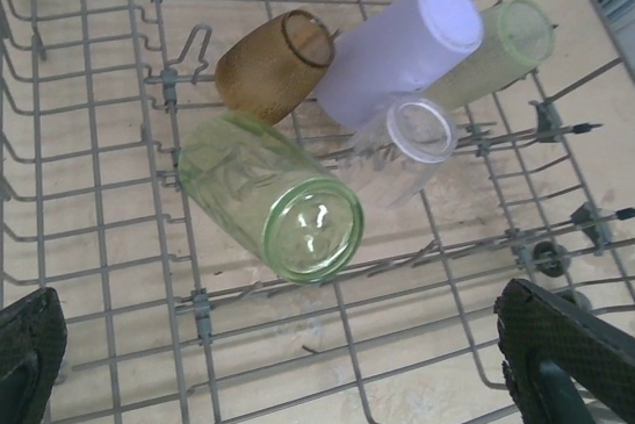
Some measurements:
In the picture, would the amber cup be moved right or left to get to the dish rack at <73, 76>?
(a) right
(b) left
(b)
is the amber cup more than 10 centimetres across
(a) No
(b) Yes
(a)
